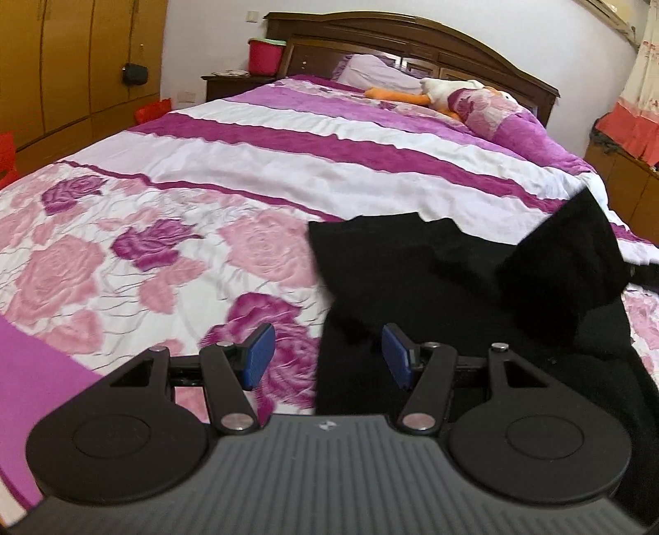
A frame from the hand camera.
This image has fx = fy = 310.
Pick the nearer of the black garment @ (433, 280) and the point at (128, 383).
The point at (128, 383), it seems.
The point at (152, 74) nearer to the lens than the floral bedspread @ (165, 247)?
no
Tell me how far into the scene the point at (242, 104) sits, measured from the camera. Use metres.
I'd estimate 0.932 meters.
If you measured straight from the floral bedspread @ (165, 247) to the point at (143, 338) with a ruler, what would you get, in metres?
I'd say 0.107 meters.
